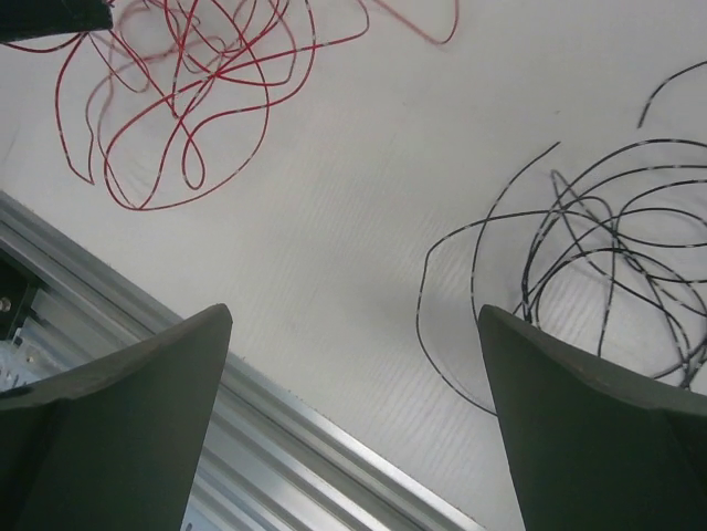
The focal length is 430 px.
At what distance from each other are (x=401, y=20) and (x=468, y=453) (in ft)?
0.999

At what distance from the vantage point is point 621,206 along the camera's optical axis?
10.30 inches

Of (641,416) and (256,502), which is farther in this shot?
(256,502)

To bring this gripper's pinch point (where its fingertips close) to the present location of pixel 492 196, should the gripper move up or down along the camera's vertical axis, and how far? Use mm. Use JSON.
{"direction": "up", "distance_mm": 63}

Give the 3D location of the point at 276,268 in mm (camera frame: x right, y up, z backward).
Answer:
(-60, -2, -325)

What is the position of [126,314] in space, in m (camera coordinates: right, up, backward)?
(-0.198, -0.043, -0.366)

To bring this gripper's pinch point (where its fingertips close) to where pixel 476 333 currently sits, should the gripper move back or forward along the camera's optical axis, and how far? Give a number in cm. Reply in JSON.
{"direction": "forward", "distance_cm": 13.3}

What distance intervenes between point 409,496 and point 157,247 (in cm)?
27.7

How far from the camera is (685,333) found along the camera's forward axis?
0.249 metres

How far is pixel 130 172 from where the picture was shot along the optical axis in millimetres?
367

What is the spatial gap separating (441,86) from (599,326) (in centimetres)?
18.9

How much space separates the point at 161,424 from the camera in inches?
3.93

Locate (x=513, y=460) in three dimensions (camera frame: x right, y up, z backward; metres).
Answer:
(0.045, -0.055, -0.119)

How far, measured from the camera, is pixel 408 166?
11.80 inches

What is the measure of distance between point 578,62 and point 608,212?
3.89 inches

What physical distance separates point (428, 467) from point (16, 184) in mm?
446

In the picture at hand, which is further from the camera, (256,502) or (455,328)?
(256,502)

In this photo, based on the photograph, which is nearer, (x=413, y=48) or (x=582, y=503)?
(x=582, y=503)

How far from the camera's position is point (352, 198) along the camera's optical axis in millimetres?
310

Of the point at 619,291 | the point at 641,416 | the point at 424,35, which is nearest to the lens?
the point at 641,416

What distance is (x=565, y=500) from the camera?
0.291ft

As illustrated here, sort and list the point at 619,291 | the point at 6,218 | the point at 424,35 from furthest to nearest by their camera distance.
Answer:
the point at 6,218, the point at 424,35, the point at 619,291

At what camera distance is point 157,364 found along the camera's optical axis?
0.098 m

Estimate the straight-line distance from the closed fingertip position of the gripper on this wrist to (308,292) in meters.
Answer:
0.171

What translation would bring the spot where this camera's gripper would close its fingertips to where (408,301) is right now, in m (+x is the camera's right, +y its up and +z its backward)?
(0.038, -0.008, -0.147)

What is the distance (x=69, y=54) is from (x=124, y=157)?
11.9 centimetres

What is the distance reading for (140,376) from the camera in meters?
0.090
